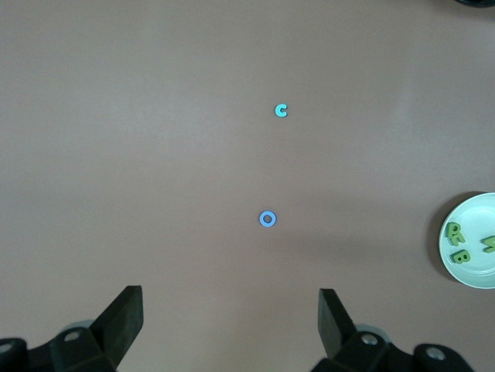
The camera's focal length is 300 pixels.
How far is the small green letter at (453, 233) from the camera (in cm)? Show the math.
Actual size ≈ 5.2 cm
Edges: (450, 222), (458, 245)
Size in the image = √((458 - 450)² + (245 - 222)²) = 24 px
Distance = focal length · actual size / size in the image = 300 · 5.2 / 24 = 65.0 cm
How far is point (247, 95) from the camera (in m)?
0.604
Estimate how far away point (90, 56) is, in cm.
60.2
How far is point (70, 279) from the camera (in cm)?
65.5
